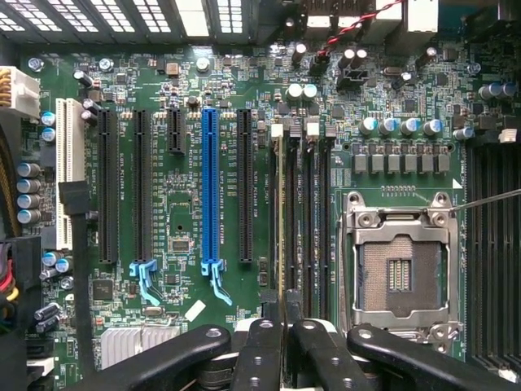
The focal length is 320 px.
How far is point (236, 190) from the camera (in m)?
0.20
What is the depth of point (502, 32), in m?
0.20
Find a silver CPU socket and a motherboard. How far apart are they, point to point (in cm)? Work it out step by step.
Silver CPU socket: pixel (400, 250), depth ≈ 19.7 cm
Motherboard: pixel (247, 175), depth ≈ 19.4 cm
Gap in the image plane ≈ 10.5 cm
Depth gap = 19.7 − 19.4 = 0.3 cm
Straight-line distance = √(gap in the image plane² + depth gap²) = √(10.5² + 0.3²) = 10.5 cm
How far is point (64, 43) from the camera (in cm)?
19.3
